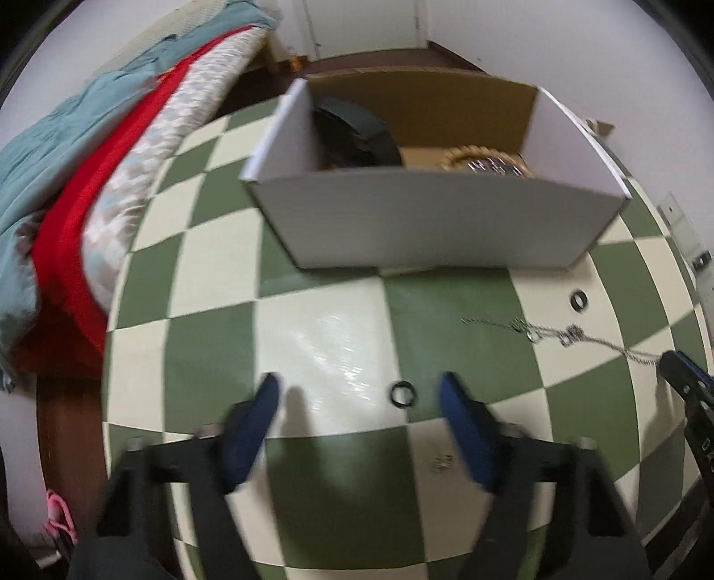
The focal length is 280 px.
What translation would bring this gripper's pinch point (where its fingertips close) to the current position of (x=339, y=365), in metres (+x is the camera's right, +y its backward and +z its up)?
(-0.010, -0.002, 0.004)

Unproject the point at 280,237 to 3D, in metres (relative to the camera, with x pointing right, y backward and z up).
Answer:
(-0.039, -0.128, 0.032)

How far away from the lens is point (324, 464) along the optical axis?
0.113 m

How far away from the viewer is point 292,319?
14.5 cm

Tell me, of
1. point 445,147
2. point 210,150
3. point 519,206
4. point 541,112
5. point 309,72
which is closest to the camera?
point 519,206

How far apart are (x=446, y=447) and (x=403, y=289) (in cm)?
8.3

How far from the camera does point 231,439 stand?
7.0cm

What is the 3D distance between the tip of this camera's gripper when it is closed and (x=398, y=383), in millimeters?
20

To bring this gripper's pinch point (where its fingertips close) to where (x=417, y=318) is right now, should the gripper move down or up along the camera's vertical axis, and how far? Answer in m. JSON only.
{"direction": "up", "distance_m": 0.027}

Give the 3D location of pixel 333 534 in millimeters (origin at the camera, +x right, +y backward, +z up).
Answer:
(-13, -97, -113)

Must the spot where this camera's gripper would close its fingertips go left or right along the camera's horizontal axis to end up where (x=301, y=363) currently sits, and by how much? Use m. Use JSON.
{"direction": "left", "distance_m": 0.029}

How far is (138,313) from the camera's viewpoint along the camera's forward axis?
16.3cm

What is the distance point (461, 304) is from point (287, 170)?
11.4 centimetres

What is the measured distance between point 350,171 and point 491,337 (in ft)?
0.336

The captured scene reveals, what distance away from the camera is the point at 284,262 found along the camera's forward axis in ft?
0.527

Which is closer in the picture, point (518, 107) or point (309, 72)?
point (518, 107)

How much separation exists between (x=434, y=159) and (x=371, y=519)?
23.0 centimetres

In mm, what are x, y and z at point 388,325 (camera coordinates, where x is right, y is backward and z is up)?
(14, -137, -11)

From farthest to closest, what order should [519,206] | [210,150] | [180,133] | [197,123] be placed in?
1. [197,123]
2. [180,133]
3. [210,150]
4. [519,206]

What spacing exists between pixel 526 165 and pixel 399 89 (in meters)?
0.116

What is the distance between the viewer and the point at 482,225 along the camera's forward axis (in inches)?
4.33

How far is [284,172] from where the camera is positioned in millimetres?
121

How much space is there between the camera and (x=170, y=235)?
0.190 meters

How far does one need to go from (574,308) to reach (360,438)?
140 millimetres

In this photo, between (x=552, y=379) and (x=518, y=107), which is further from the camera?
(x=518, y=107)

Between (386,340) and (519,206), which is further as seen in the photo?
(386,340)

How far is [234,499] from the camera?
0.108 m
